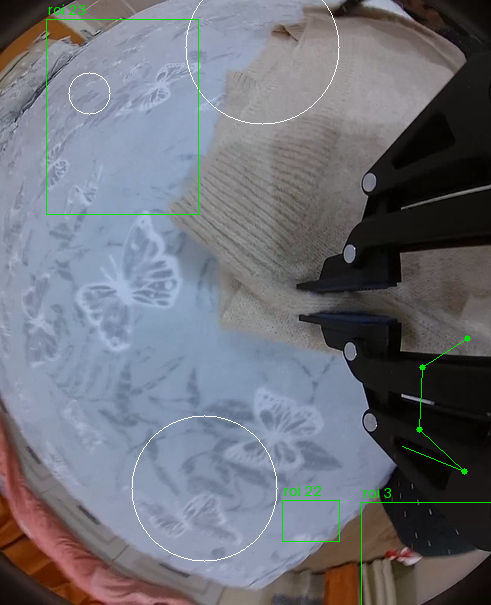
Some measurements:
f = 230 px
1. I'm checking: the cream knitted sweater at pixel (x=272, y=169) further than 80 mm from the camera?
Yes.
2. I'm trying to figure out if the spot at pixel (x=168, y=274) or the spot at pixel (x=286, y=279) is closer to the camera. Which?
The spot at pixel (x=286, y=279).
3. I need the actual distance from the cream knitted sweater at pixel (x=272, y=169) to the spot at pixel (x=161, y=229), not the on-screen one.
About 95 mm.
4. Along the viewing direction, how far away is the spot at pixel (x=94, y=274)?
About 186 mm.
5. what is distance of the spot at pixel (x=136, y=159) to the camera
About 180 mm.
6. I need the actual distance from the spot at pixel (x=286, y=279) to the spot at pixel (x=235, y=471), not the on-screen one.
About 154 mm.
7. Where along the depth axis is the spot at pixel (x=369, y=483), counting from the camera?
About 128 mm.
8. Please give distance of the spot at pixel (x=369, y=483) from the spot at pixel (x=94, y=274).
About 309 mm.
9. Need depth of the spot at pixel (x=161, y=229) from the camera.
About 168 mm.
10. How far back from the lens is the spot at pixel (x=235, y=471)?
About 152 mm.
